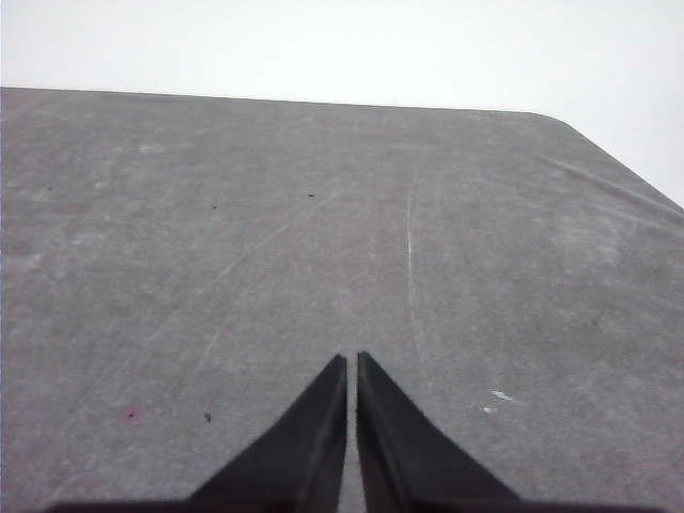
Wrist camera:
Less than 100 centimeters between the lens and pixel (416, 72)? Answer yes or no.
yes

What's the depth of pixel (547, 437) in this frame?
24.8 centimeters

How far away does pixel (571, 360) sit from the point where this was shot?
29.6 centimeters

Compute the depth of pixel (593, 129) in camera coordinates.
74.3 centimeters

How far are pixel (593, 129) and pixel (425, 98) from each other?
26.7 centimeters

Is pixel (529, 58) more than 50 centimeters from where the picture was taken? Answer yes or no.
yes

